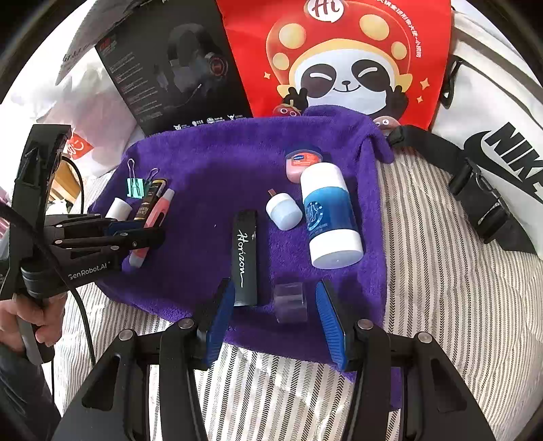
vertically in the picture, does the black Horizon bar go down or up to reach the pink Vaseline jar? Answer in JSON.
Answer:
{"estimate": "up"}
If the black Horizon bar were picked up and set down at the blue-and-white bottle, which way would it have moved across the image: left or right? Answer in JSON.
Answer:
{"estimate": "right"}
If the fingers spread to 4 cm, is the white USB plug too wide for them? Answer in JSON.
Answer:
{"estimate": false}
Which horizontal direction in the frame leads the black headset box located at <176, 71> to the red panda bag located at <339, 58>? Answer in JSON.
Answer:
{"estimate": "right"}
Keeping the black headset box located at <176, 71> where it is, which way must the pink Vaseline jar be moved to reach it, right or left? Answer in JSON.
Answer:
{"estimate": "left"}
